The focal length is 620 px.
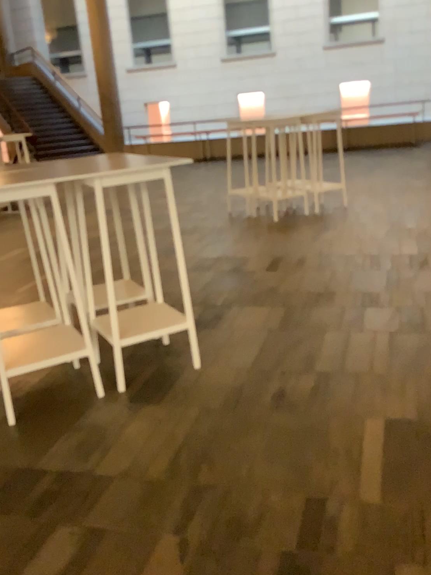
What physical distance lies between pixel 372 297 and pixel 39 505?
9.28 feet

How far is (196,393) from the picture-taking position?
3.22m

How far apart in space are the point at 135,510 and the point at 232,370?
1.26 m

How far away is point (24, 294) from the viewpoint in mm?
4392

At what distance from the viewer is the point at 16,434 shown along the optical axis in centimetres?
295

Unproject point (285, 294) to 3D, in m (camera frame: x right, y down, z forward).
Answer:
(0.52, 0.05, 4.67)

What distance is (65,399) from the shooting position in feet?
10.6

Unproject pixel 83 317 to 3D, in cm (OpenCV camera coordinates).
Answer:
(-74, 17, 345)

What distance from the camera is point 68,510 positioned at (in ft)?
7.78

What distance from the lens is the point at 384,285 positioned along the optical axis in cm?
466

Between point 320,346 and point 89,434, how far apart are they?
148cm

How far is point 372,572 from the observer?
1.95 metres

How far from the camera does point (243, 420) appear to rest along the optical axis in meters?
2.93

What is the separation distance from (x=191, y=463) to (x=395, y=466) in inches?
32.8

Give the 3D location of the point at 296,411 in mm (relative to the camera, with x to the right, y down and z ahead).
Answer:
(388, 593, 2962)

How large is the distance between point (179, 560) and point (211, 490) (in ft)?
1.29

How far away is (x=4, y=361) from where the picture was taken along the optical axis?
121 inches
